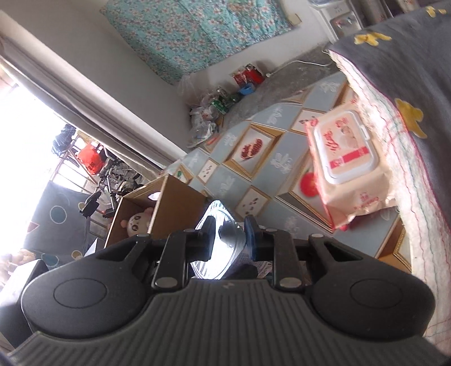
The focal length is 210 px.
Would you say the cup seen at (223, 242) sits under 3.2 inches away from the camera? No
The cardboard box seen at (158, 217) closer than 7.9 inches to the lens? No
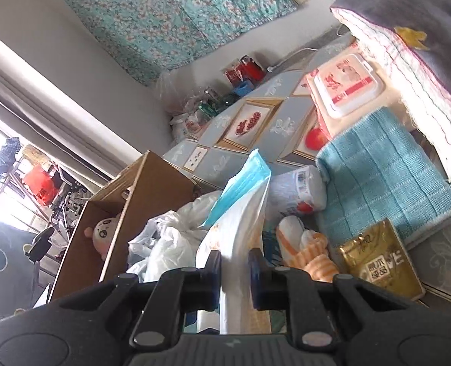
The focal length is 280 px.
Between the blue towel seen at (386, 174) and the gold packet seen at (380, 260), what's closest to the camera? The gold packet
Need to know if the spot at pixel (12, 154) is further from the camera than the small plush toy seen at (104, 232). Yes
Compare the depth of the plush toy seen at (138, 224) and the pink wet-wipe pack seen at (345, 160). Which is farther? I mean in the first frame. The plush toy
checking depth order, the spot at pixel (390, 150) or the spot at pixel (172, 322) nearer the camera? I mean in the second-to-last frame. The spot at pixel (172, 322)
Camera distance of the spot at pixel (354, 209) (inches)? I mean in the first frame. 9.3 inches
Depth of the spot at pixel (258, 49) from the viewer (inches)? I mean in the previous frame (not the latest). 60.4 inches
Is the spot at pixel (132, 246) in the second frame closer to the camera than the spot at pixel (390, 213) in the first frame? No
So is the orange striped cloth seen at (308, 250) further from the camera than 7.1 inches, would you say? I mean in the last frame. Yes
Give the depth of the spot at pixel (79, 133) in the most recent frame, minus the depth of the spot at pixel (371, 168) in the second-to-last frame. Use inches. 56.6 inches
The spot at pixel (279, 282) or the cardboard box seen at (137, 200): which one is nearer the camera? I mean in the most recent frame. The spot at pixel (279, 282)
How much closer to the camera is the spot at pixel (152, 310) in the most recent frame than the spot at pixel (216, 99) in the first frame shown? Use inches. 66.6 inches
